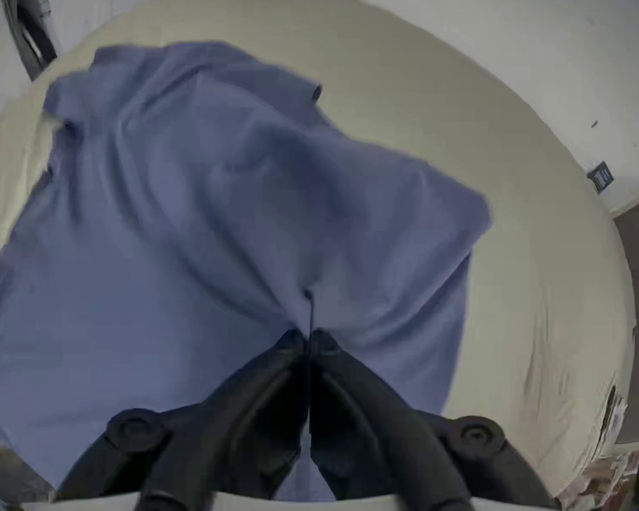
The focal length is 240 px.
### How much distance separates the camera from the point at (436, 291)? Roughly is fine.
7 in

### How much distance separates the camera from the point at (184, 61)? Roughly is fine.
7 in

### How much distance separates the camera from the point at (214, 66)? Roughly is fine.
8 in

